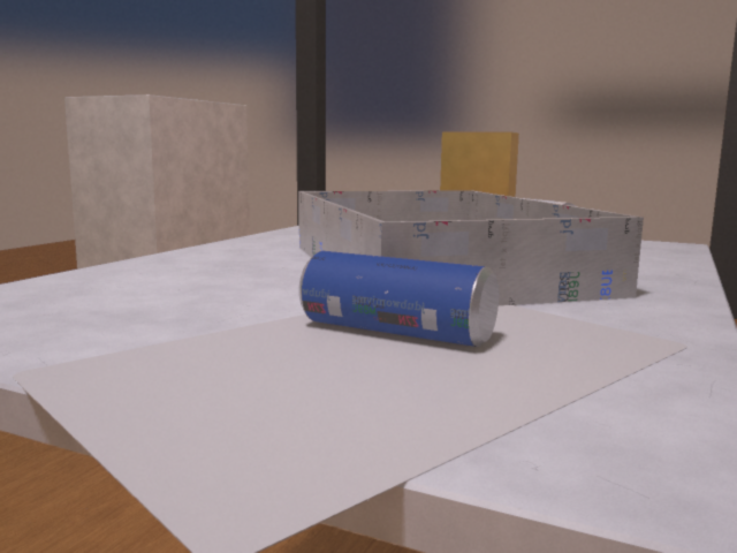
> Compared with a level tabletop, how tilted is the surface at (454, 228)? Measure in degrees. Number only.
90
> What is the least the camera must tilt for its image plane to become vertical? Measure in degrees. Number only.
11
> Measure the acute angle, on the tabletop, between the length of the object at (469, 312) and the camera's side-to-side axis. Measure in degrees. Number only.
27
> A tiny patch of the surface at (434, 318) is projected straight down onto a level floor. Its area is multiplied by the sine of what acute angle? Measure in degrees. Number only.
12
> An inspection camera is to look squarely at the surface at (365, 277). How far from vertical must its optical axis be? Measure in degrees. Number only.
53
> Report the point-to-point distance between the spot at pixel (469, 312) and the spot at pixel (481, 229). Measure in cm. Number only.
13.7
